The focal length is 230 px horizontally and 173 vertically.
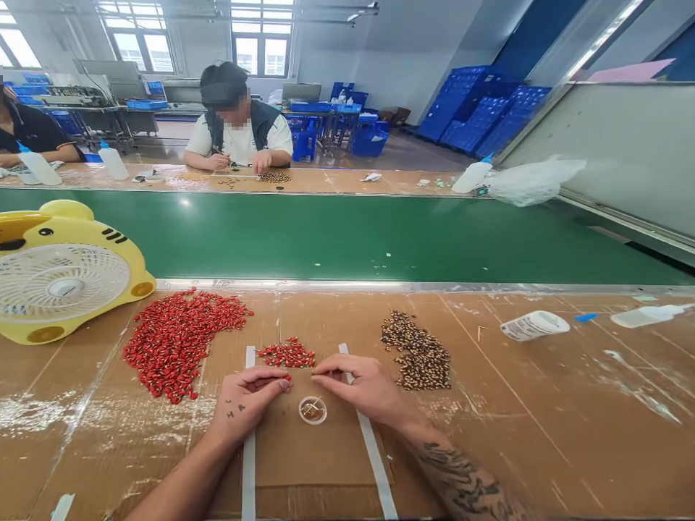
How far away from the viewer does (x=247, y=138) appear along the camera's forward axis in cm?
105.8

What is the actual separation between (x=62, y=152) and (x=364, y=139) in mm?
3940

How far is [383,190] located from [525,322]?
2.733ft

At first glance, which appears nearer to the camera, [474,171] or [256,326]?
[256,326]

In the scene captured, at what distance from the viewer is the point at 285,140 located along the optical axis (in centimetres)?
113.6

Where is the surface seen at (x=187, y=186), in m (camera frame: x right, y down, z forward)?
(-0.679, -0.433, 0.819)

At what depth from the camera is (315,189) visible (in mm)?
1023

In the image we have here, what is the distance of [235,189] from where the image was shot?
0.890 metres

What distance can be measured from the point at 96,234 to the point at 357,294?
1.710 feet

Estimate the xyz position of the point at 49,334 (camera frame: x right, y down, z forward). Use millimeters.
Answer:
(-487, 170, 237)

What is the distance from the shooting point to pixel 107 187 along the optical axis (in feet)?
2.297

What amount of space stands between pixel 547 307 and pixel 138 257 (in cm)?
90.8

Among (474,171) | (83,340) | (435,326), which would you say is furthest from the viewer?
(474,171)

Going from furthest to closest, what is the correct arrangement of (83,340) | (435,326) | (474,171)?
(474,171) > (435,326) > (83,340)

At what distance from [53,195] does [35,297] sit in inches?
39.12

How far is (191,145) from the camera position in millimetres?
995

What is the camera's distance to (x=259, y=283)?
49.8cm

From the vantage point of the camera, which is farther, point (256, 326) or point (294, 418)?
point (256, 326)

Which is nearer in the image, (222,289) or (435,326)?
(222,289)

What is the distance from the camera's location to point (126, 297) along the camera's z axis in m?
0.332

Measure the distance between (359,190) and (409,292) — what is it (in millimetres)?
702

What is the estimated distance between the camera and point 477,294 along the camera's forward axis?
685mm

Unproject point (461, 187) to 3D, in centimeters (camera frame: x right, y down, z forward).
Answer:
(48.2, -44.5, 129.0)
